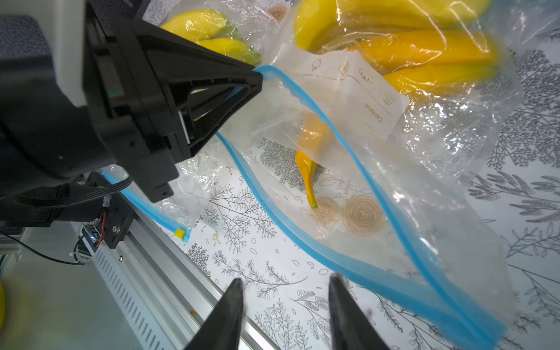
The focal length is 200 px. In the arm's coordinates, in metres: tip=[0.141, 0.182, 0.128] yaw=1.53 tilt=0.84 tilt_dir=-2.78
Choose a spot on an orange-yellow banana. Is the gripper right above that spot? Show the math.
Orange-yellow banana: at (309, 164)
Where the gripper would land: (329, 264)
Offset right in the image ~ -0.012 m
Offset up in the image ~ 0.095 m
Image right, in the arm's axes = (cos(yaw), sin(yaw)) = (cos(1.53), sin(1.53)) = (0.041, 0.999)
Image up, in the arm's axes = (-sin(yaw), cos(yaw)) = (-0.999, 0.041)
Move = offset right * image right + offset up * image up = -0.012 * (0.041, 0.999) + 0.095 * (-0.999, 0.041) = (-0.095, -0.008) m
Target = tip + move = (0.141, 0.182) + (-0.095, -0.008) = (0.046, 0.174) m
Distance to move = sqrt((-0.095)**2 + (-0.008)**2) = 0.095 m
Lined up (within 0.02 m)? 0.095 >= 0.02, so no
